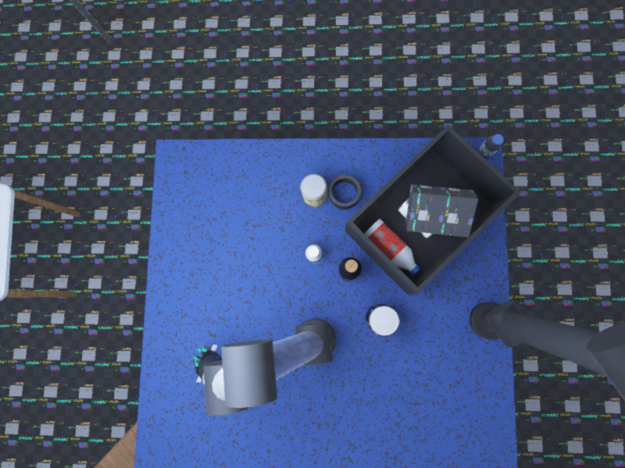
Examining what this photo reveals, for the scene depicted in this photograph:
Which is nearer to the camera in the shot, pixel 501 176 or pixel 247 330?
pixel 501 176

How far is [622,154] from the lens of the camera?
1980mm

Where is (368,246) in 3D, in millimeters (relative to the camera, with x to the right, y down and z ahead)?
(150, 35, 1169)

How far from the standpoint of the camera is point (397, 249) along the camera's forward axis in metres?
1.228

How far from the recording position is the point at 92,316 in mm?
2008

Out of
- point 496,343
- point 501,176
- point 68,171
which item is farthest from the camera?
point 68,171

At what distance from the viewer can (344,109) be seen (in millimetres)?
2083

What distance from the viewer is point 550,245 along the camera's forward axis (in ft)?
6.365

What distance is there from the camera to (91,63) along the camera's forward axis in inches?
86.29

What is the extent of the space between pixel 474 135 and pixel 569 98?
475mm

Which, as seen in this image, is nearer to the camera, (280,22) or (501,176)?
(501,176)

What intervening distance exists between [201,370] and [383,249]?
0.581 metres

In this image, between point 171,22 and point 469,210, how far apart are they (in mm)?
1863

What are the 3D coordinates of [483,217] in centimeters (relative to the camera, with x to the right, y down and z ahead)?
(48.3, -4.8, 123.4)

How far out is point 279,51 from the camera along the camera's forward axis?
2145 millimetres

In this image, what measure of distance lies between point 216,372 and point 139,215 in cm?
136.4

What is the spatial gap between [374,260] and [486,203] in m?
0.378

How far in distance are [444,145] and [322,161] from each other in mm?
364

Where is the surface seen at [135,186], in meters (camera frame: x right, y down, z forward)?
(-0.846, -0.230, 2.086)

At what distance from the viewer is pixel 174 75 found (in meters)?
2.157

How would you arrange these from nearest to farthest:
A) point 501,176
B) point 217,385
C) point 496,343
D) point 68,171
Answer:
point 217,385 < point 501,176 < point 496,343 < point 68,171

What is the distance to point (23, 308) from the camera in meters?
2.031
